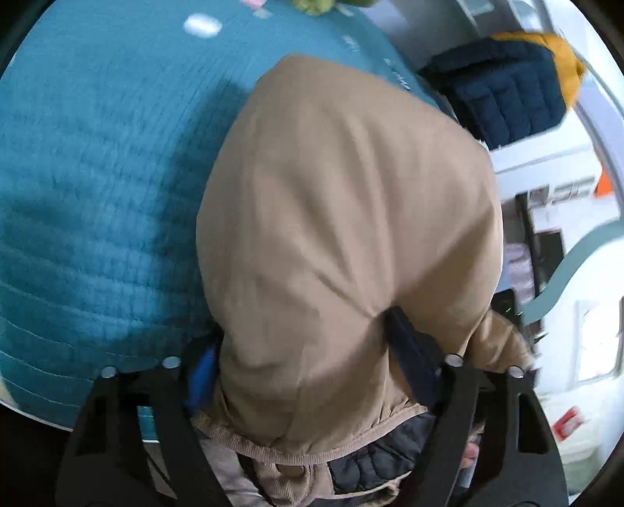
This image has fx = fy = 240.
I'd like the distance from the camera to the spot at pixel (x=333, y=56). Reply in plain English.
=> That's 309 millimeters.
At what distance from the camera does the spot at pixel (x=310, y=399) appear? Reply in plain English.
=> Depth: 93 millimeters.
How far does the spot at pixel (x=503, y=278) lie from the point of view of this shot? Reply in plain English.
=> I'd say 897 millimeters.
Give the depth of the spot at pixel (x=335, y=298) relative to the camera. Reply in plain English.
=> It's roughly 92 millimeters from the lens.
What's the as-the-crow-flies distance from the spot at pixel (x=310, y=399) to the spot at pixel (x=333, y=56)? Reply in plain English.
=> Approximately 460 millimeters.
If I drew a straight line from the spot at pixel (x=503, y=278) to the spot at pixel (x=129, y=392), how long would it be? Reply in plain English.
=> Roughly 1304 millimeters.
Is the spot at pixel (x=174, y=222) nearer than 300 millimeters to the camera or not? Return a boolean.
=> True
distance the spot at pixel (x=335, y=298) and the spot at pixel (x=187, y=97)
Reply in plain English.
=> 185 millimeters or so.
